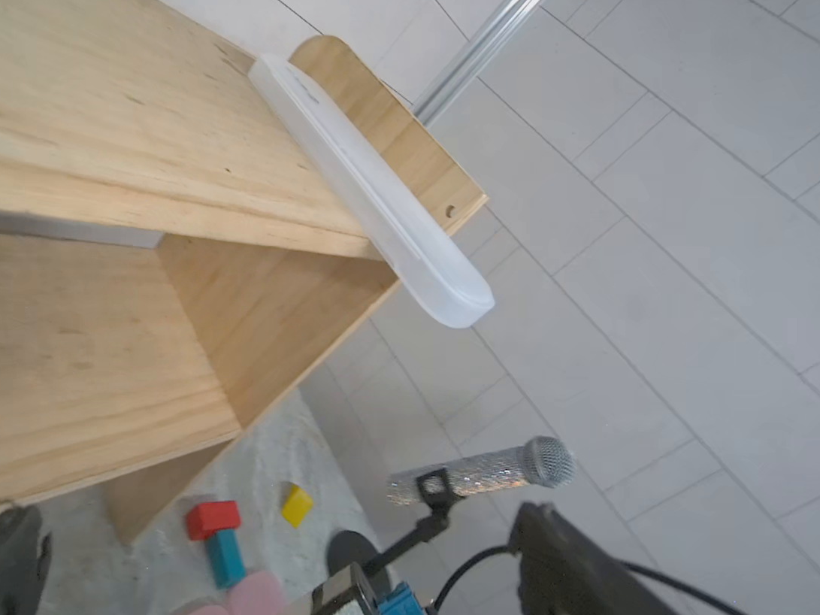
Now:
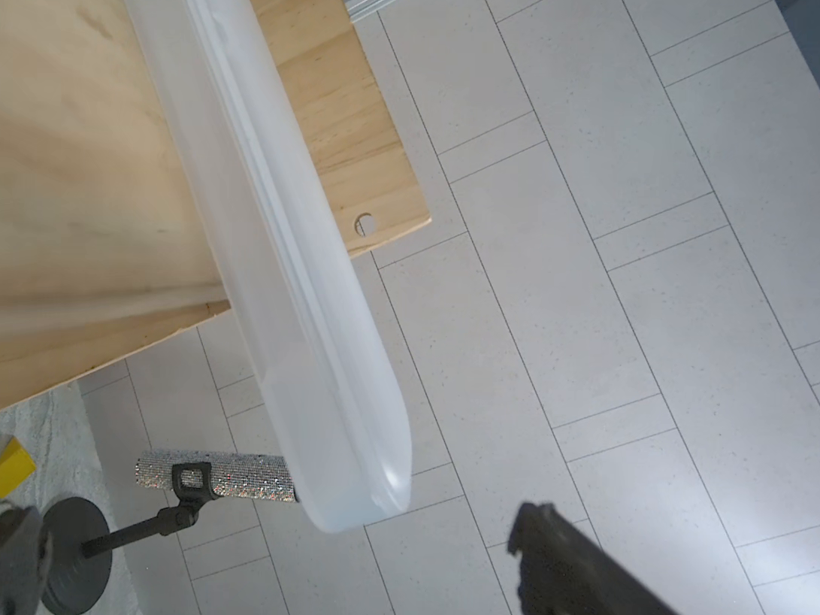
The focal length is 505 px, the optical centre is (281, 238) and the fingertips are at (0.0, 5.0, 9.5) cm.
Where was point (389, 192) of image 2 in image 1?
[457, 190]
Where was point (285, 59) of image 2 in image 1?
[384, 149]
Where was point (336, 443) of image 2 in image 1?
[433, 288]
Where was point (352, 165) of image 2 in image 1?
[434, 184]
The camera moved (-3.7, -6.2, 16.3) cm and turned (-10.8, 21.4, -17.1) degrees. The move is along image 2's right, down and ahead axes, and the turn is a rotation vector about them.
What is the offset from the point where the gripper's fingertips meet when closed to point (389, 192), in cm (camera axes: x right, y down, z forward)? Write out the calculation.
Match in image 1: (457, 190)
Lens distortion: small
Without the rotation = (457, 190) rotated by (10.8, -21.4, 17.1) degrees = (286, 123)
Shift in x = 286 − 389 = -103 px
Pixels from centre = 286 − 281 = 5 px
Depth = (focal length × move right − pixels from centre × move ahead) / shift = (505 × (-3.7) − 5 × 16.3) / (-103) = (-1868.5 − 81.5) / (-103) = -1950 / (-103) = 18.9 cm
Right of the camera = (x − centre x) × depth / focal length = (389 − 281) × 18.9 / 505 = 4.0 cm
Down from the camera = (y − centre y) × depth / focal length = (192 − 238) × 18.9 / 505 = -1.7 cm
Offset = (right, down, depth) − fingertips = (4.0, -1.7, 18.9) − (0.0, 5.0, 9.5) = (4.0, -6.7, 9.4) cm
Between the fingers? no
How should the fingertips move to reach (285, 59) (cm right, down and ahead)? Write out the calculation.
Match in image 1: (384, 149)
Lens distortion: small, but non-square pixels can throw off triangulation
Depth ≈ 19.9 cm
Right of the camera ≈ 0.2 cm
Down from the camera ≈ -6.6 cm
Offset = (right, down, depth) − fingertips = (0.2, -6.6, 19.9) − (0.0, 5.0, 9.5) = (0.2, -11.6, 10.4) cm
Between the fingers? no
